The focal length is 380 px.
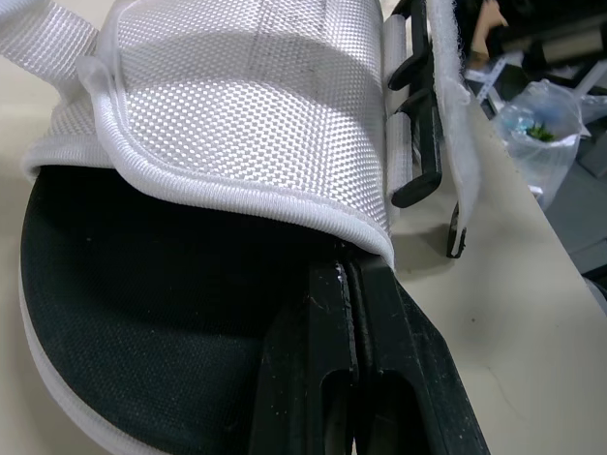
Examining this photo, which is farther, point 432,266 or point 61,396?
point 432,266

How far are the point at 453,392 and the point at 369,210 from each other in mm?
40

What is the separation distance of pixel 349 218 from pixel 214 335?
1.57 inches

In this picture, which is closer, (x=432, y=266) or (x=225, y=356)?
(x=225, y=356)

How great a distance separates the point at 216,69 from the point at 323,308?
0.06 meters

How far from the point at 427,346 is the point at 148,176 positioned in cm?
5.9

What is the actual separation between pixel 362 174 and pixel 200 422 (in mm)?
62

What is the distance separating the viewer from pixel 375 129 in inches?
4.05

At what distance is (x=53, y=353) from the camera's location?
2.96 inches

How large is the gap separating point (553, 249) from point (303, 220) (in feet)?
0.45

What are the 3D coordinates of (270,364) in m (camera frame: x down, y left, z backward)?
(0.022, 0.005, -0.060)

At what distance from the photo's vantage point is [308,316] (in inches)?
2.47

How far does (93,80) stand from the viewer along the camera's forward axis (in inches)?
3.27

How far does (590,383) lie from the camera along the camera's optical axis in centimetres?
12.4

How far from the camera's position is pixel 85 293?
85 millimetres

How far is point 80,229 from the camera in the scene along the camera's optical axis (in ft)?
0.31

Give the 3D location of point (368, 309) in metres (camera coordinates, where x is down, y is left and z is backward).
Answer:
(0.014, -0.011, -0.064)

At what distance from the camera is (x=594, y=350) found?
5.22 inches

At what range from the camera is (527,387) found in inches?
4.65

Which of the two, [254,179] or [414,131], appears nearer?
[254,179]

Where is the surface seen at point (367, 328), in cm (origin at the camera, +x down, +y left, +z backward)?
(1.6, -1.0, -6.1)
